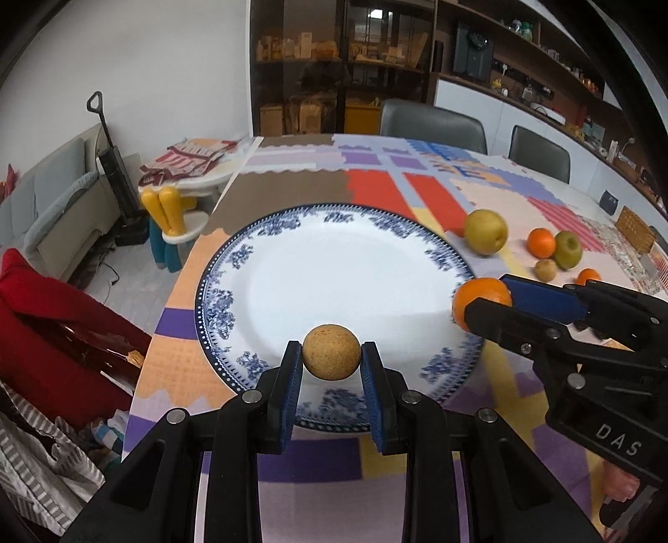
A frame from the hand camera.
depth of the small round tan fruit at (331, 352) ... 10.7 centimetres.
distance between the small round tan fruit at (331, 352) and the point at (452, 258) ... 16.0 centimetres.
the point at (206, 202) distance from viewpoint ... 115.1 centimetres.
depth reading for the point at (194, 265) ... 20.5 centimetres.
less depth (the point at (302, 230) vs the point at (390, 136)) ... The point at (302, 230).
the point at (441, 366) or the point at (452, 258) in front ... The point at (441, 366).
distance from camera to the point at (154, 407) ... 11.7 centimetres.
